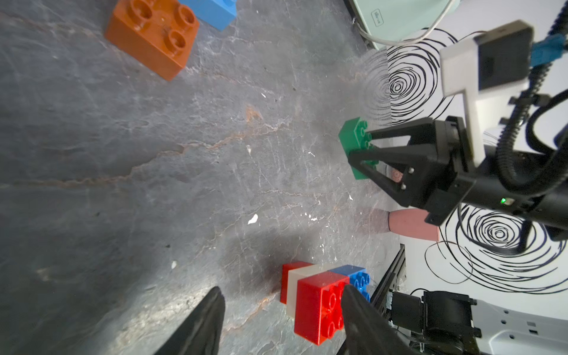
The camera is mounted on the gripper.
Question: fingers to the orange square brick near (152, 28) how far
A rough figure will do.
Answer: 0.13 m

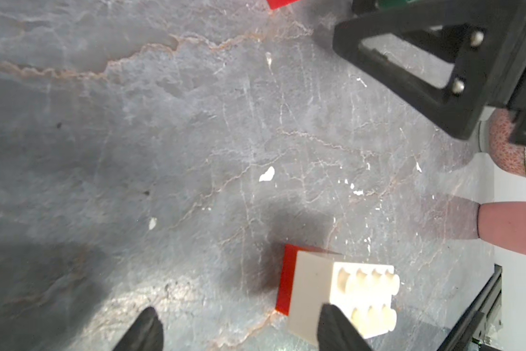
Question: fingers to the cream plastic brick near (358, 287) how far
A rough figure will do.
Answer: 0.07 m

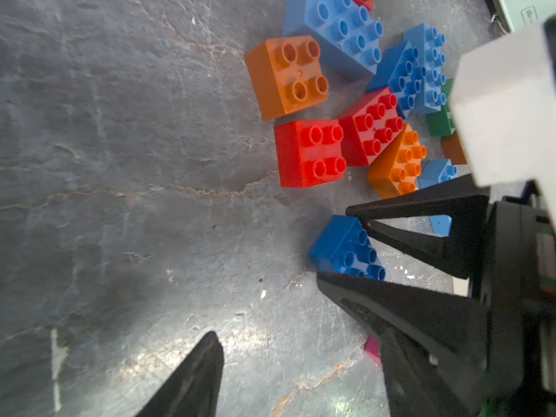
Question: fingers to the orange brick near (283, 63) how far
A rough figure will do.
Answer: 0.11 m

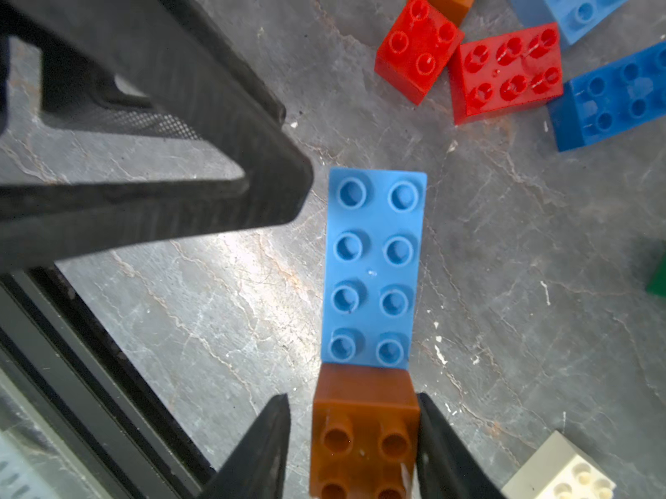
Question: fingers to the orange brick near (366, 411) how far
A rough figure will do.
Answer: 0.02 m

